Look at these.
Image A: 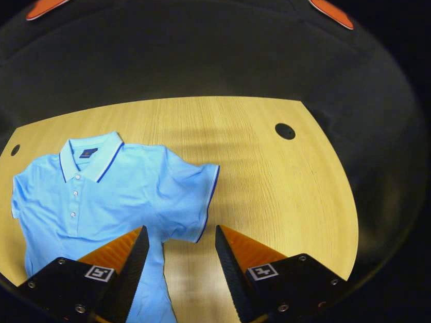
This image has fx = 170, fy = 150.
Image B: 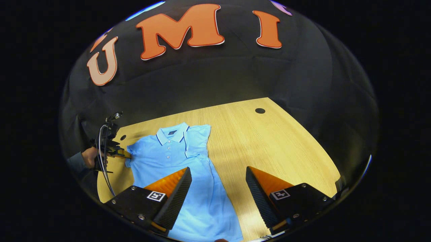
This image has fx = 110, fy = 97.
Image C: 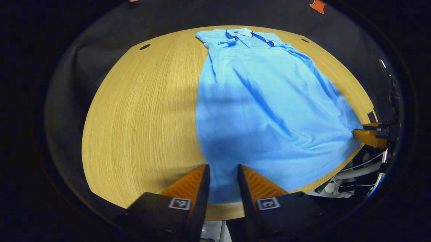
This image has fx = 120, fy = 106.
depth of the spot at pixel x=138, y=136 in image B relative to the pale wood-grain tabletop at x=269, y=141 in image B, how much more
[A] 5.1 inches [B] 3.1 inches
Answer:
[A]
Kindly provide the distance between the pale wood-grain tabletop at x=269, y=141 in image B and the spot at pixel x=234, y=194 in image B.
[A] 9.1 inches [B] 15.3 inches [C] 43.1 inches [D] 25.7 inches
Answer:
[A]
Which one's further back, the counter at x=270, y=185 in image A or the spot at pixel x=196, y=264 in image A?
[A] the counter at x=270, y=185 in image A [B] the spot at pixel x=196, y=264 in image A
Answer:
[A]
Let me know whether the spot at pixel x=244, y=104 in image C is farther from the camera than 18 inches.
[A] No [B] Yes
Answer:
[A]
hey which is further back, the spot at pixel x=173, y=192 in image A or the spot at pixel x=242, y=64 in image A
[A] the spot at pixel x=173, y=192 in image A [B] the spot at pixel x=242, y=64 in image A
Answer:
[B]
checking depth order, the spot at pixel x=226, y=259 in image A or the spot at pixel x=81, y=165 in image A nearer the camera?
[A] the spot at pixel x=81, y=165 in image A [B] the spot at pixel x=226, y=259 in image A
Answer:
[B]
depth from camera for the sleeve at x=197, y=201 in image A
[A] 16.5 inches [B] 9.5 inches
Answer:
[B]
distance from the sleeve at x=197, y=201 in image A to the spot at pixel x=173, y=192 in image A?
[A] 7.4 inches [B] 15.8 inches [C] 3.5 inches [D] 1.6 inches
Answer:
[D]
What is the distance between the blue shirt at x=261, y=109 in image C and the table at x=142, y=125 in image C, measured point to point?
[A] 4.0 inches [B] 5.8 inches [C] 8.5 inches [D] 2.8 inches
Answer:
[C]
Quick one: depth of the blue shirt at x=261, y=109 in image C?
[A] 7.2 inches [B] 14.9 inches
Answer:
[A]
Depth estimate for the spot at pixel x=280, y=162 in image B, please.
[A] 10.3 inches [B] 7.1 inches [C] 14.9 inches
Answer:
[A]
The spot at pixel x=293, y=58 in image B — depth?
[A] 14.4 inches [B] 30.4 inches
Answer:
[A]
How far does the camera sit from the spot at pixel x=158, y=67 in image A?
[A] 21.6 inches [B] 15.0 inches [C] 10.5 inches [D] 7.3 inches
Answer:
[C]
